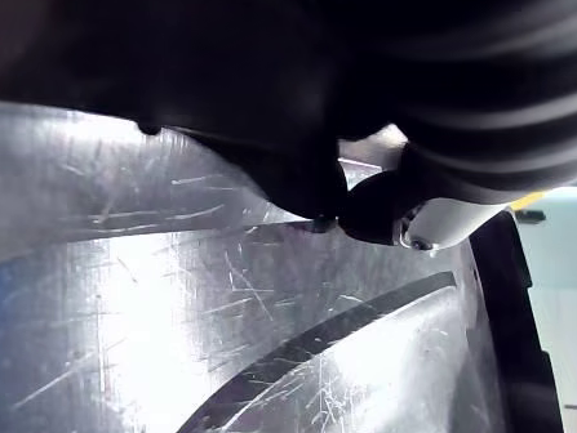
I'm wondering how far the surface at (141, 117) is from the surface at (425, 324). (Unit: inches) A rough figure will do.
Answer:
5 in
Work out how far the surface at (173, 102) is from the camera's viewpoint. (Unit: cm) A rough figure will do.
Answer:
8 cm
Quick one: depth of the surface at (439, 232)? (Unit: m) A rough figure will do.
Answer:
0.09 m
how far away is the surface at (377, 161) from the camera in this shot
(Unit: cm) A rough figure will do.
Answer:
12 cm
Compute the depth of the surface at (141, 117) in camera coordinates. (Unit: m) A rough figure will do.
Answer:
0.08 m
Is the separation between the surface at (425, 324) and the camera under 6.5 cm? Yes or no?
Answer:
no
